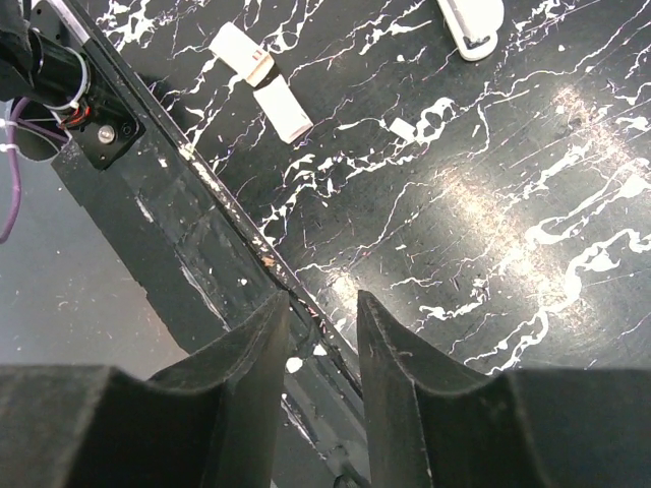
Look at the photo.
Depth to the point at [221, 326], please.
A: 38.6 centimeters B: 18.8 centimeters C: 79.1 centimeters
=> A
I want to know how far the point at [366, 155] is from the camera.
A: 35.1 centimeters B: 24.1 centimeters
=> A
How far back from the lens is the point at [587, 136]?
A: 9.6 centimeters B: 17.2 centimeters C: 30.8 centimeters
=> C
